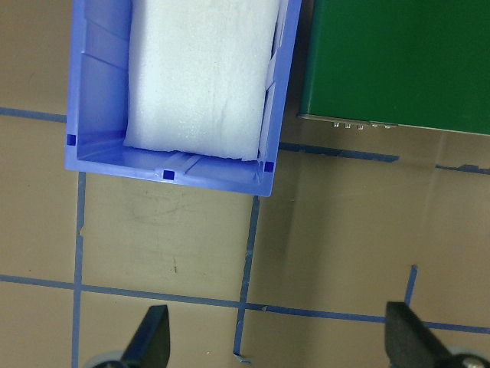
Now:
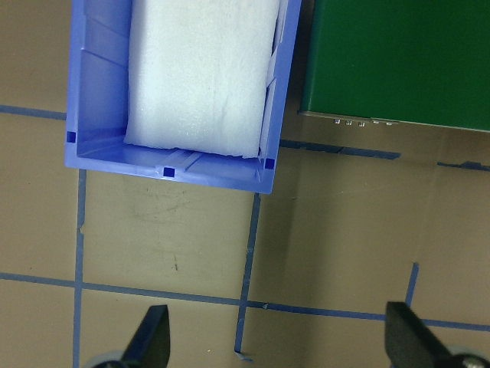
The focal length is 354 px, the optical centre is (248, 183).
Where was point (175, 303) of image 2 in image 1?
[174, 304]
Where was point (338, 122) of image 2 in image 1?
[336, 125]
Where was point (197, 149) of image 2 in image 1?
[196, 151]
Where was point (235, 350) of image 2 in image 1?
[234, 352]
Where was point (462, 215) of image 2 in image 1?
[461, 217]
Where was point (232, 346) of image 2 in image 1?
[231, 348]
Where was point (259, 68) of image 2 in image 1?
[258, 71]
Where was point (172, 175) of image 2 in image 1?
[172, 177]
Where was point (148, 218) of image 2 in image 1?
[148, 220]
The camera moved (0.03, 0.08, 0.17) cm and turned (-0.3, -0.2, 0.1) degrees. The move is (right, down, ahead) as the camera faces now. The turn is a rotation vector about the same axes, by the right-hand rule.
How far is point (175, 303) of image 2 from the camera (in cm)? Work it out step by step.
In image 1: (174, 304)
Lens distortion: small
With the camera's turn undone = (174, 304) rotated by (0.3, 0.2, -0.1) degrees = (176, 302)
Disparity in x = 176 − 175 = 1 px, too small to triangulate
Estimated depth ≈ 51.4 cm
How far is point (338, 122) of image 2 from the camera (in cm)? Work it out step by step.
In image 1: (336, 125)
Lens distortion: small
With the camera's turn undone = (336, 125) rotated by (0.3, 0.2, -0.1) degrees = (337, 123)
Disparity in x = 337 − 338 = -1 px, too small to triangulate
Estimated depth ≈ 44.8 cm
